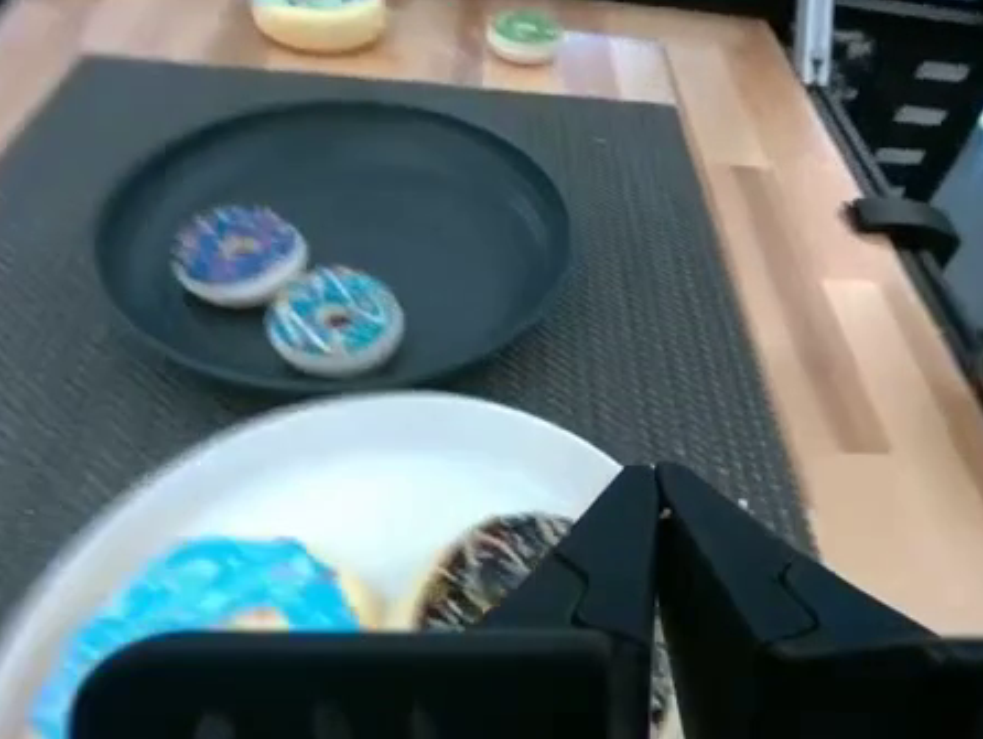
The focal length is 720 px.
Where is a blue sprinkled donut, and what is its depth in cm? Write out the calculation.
Location: (336, 312)
Edge pixels: (265, 322), (402, 322)
Size in pixels = 402 - 265 = 137 px
Real size ≈ 5.1 cm
Distance from the camera = focal length * real size / size in pixels = 720 * 5.1 / 137 = 26.8 cm
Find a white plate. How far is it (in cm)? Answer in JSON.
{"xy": [360, 475], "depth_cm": 24.3}
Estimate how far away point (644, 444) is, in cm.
28.3
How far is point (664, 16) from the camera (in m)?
0.57
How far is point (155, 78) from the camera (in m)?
0.41
